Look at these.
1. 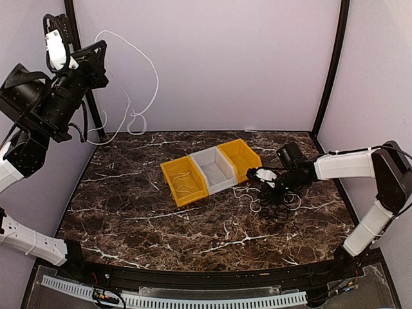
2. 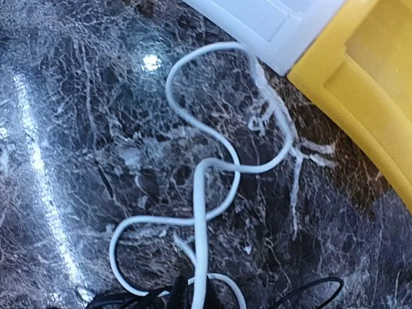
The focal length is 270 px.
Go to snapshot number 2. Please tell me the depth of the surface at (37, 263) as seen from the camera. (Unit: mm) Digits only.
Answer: 123
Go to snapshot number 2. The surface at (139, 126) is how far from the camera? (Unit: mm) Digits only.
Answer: 140
